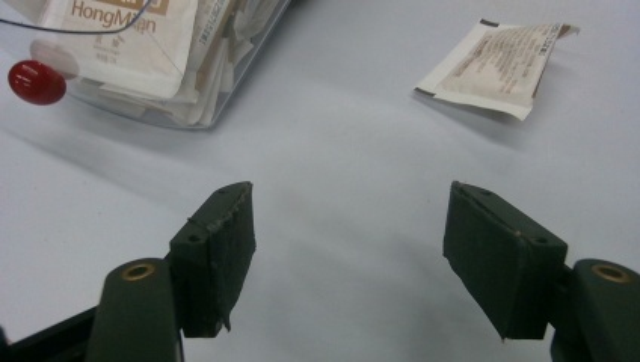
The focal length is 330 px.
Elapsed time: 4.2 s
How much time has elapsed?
4.2 s
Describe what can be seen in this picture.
Two gripper fingers are held apart over a white surface, with a printed sachet lying at the upper right and a clear container of packets at the upper left beside a shiny red oval object and a thin dark wire.
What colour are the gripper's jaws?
Dark, nearly black
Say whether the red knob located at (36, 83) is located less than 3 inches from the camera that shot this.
No
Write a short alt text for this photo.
An open gripper above a white surface with a loose paper sachet and a clear container of packets.
